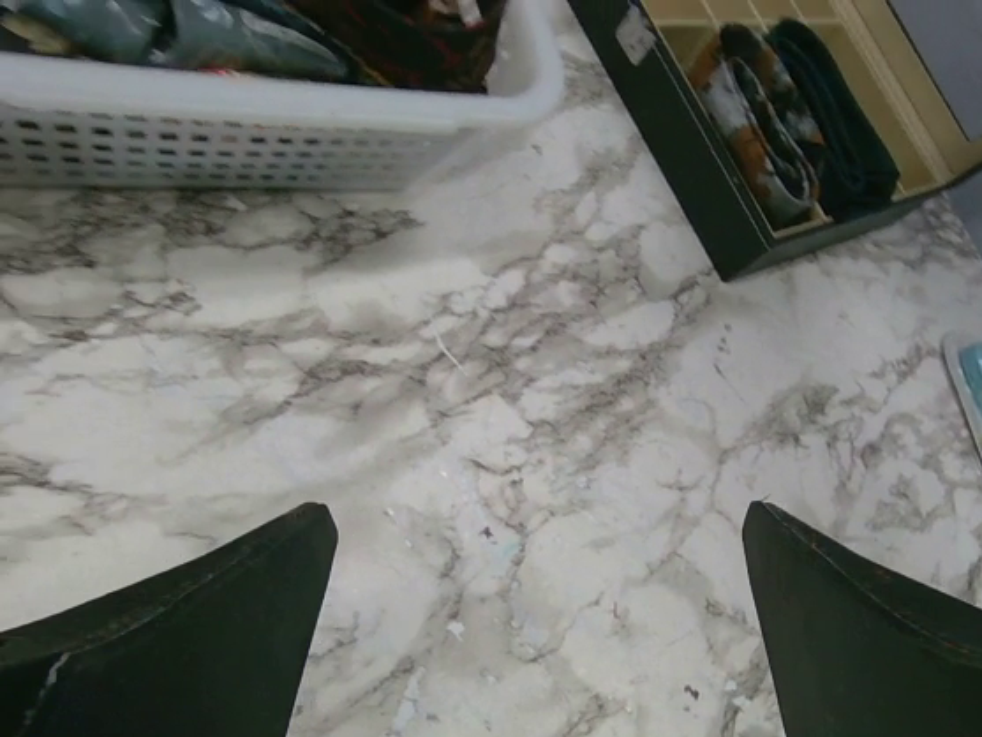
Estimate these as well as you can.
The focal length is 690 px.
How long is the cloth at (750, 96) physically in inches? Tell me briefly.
I'd say 4.8 inches.
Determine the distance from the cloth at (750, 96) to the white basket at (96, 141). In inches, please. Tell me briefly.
My estimate is 14.5 inches.
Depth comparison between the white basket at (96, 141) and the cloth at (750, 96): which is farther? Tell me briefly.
The cloth.
